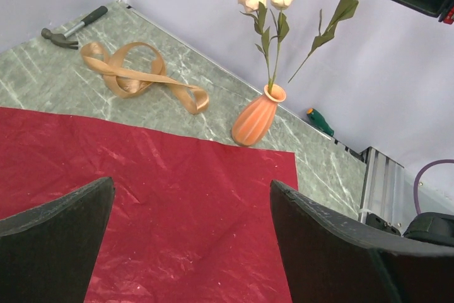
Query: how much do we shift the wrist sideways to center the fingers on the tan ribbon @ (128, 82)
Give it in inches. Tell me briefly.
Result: About 5 in to the left, I think.
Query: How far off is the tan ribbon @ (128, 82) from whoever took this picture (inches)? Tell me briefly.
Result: Looks like 20 in.
